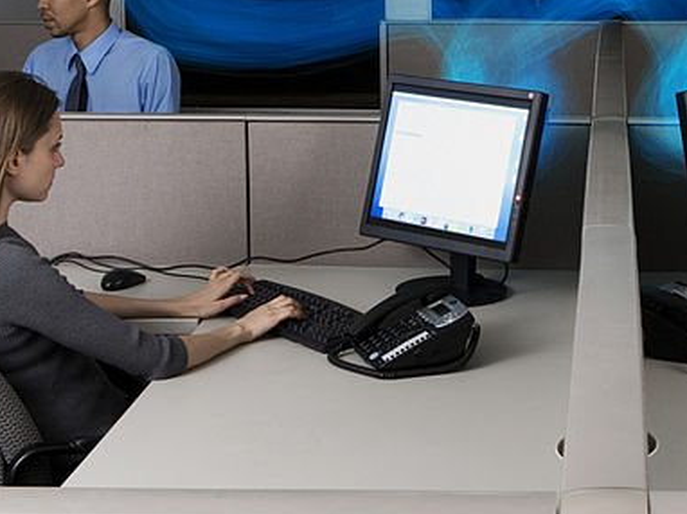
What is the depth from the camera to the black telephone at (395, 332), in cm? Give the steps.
Opposite edges: (327, 354), (480, 331)
Physical size across the view ≈ 22.9 cm
Apparent size = √((480 - 327)² + (354 - 331)²) = 155 px
Focal length ≈ 1600 px
Depth = focal length · physical size / apparent size = 1600 · 22.9 / 155 = 236.4 cm
